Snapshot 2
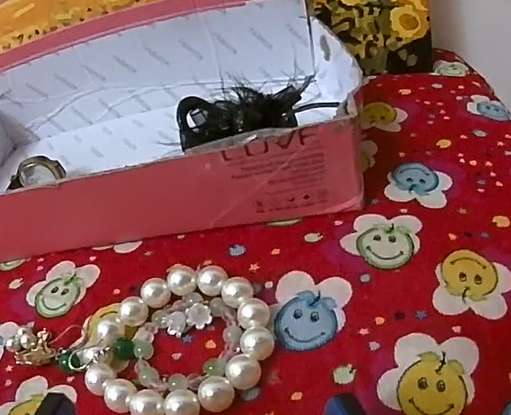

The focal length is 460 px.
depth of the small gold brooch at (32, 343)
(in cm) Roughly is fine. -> 19
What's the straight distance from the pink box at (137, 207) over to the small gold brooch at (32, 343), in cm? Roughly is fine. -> 8
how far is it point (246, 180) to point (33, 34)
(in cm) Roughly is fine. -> 27
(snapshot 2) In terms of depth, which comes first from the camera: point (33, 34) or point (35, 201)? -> point (35, 201)
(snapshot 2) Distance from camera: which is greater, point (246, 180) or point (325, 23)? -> point (325, 23)
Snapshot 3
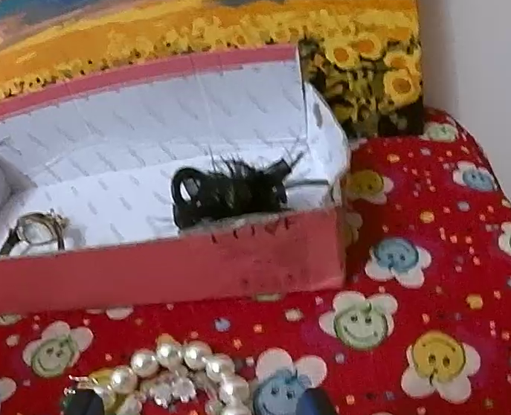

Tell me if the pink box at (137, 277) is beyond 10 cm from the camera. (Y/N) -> Y
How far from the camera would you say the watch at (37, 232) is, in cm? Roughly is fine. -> 30
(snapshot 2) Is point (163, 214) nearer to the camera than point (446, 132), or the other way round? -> point (163, 214)
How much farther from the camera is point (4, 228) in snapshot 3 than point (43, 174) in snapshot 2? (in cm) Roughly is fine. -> 5
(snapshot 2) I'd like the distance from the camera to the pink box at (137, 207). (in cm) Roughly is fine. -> 22
